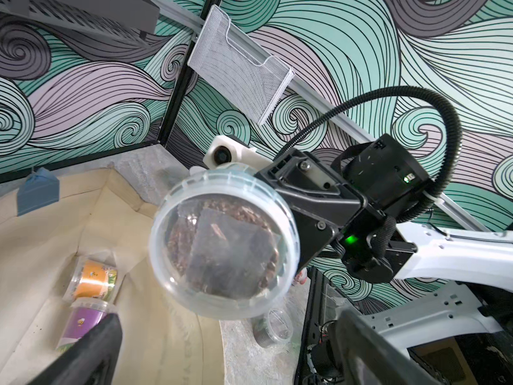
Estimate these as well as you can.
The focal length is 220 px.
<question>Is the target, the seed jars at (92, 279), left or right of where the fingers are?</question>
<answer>Left.</answer>
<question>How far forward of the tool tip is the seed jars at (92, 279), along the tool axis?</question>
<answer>0.195 m.</answer>
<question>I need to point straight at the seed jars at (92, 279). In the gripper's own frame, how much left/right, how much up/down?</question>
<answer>0.223 m left, 0.184 m down.</answer>
